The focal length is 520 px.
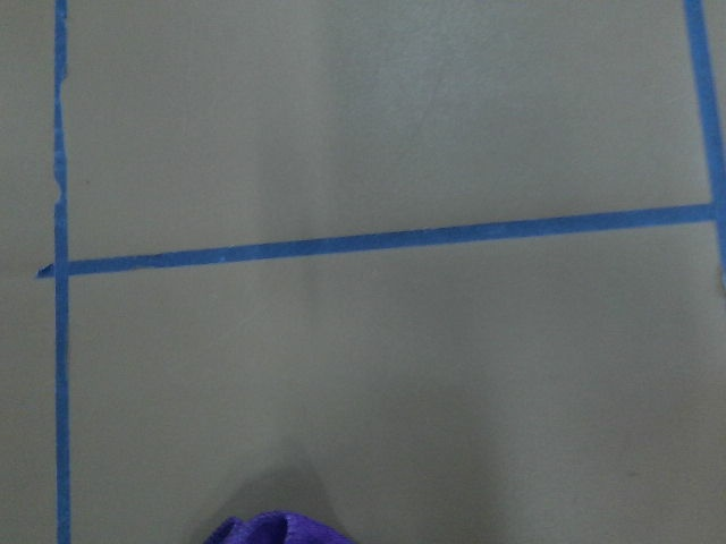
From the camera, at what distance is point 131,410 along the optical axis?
33.4 cm

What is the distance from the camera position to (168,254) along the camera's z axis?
337mm

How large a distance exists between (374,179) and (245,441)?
0.178 meters

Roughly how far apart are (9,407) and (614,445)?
377 millimetres

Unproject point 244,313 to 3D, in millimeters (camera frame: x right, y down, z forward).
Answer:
(-75, 27, 326)

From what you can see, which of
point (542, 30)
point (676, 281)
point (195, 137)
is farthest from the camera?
point (195, 137)

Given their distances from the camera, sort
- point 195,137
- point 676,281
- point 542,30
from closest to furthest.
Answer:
point 676,281
point 542,30
point 195,137

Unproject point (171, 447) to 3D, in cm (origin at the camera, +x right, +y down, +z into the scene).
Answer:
(-12.0, 11.1, 32.7)

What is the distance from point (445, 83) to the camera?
12.41 inches

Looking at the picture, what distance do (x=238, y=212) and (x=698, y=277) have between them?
0.268 metres

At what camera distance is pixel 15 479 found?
343mm

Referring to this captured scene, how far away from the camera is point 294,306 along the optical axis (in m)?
0.321

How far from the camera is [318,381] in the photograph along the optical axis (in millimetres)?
316

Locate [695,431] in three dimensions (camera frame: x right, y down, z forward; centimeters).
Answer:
(17.8, 8.6, 28.0)

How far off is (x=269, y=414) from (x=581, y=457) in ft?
0.592

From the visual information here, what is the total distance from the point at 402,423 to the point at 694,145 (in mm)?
227

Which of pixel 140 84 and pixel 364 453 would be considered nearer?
pixel 364 453

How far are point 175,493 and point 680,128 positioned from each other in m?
0.367

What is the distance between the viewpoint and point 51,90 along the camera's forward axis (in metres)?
0.359

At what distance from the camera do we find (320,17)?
331 millimetres

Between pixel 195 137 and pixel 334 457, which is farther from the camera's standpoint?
pixel 195 137

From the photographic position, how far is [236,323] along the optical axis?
1.071 ft
